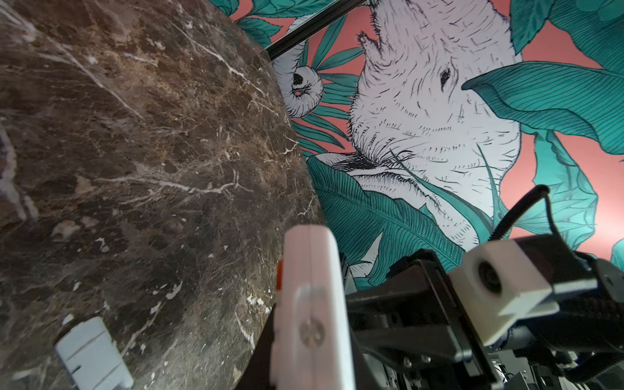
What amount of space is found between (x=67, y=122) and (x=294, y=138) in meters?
0.560

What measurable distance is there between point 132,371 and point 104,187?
0.479ft

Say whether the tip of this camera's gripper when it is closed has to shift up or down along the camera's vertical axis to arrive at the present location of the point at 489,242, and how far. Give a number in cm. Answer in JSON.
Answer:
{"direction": "up", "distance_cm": 2.0}

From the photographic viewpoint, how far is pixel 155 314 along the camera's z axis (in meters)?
0.203

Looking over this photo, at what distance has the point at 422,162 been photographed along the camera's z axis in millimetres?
696

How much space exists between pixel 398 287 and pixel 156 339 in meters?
0.218

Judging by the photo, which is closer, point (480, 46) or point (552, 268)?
point (552, 268)

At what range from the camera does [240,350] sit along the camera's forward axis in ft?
0.899

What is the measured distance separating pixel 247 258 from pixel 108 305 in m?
0.177

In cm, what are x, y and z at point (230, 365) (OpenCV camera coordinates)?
(-8.7, 19.3, 25.5)

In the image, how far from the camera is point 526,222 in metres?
0.635

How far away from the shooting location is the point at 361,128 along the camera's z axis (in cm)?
74.0

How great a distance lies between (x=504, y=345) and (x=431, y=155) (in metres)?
0.582

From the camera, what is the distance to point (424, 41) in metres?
0.650

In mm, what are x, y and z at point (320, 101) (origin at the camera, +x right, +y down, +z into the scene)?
(54, -284, 768)

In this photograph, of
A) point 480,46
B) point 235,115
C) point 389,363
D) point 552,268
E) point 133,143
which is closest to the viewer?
point 552,268

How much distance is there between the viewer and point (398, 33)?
2.191 feet

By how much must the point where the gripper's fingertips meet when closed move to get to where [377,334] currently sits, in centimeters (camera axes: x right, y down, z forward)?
(5.3, 4.8, 6.4)

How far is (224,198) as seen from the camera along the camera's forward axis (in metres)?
0.332

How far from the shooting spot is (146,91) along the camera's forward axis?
0.864ft

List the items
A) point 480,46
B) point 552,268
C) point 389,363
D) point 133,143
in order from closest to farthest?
point 552,268
point 389,363
point 133,143
point 480,46

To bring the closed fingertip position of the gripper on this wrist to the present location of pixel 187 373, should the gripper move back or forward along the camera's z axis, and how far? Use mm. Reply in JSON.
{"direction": "back", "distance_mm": 34}

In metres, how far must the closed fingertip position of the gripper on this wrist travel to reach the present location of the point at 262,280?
0.282

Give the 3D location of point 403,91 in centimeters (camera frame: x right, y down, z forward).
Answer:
(30.7, -28.3, 68.5)

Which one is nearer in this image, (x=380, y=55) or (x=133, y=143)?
(x=133, y=143)

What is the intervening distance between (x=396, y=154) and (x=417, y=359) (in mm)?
720

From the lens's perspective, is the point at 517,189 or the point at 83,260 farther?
the point at 517,189
